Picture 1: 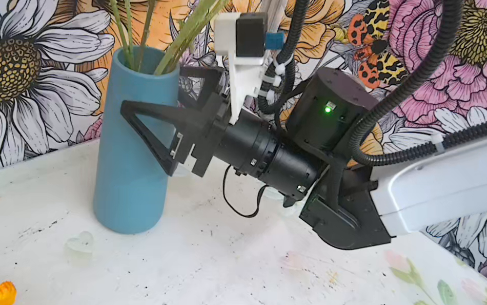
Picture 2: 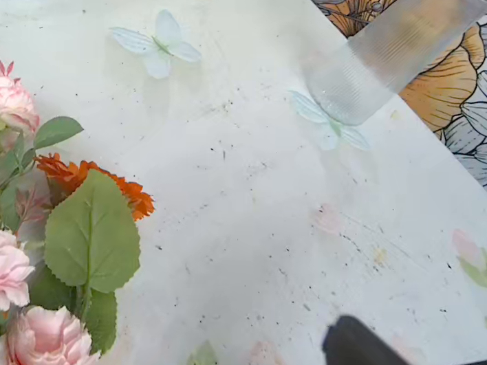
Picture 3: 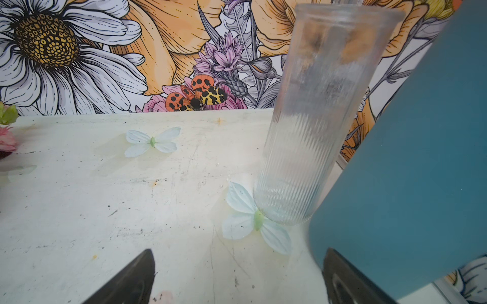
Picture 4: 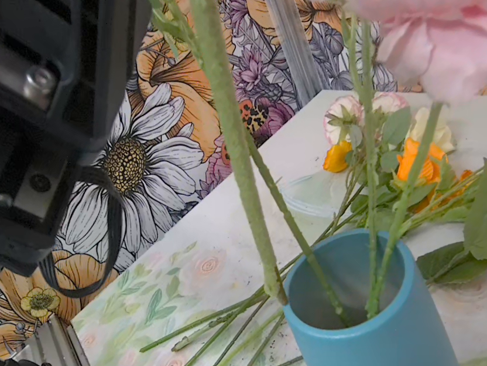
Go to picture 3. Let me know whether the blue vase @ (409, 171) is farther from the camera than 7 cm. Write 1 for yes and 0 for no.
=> 1
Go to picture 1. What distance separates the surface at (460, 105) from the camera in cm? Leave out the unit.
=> 67.7
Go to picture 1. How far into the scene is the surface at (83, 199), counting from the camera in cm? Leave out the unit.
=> 47.0
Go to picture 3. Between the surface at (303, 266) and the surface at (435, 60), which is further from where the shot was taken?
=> surface at (303, 266)
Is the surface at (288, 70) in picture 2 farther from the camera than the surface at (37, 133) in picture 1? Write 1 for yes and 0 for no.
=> 1
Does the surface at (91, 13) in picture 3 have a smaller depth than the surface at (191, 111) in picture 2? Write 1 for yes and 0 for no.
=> 1
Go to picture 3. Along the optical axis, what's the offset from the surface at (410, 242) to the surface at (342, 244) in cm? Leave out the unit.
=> 4.1
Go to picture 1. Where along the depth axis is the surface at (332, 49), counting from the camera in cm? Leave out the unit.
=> 78.1
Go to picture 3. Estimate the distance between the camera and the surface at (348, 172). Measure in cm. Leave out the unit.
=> 14.4
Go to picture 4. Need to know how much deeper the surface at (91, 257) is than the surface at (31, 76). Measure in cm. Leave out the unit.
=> 66.5
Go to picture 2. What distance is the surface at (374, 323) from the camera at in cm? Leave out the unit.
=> 52.6
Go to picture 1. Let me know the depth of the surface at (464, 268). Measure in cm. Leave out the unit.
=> 64.5
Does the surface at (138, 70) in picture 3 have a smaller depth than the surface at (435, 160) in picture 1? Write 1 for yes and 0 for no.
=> 0
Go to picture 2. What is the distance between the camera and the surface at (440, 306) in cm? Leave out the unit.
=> 58.9
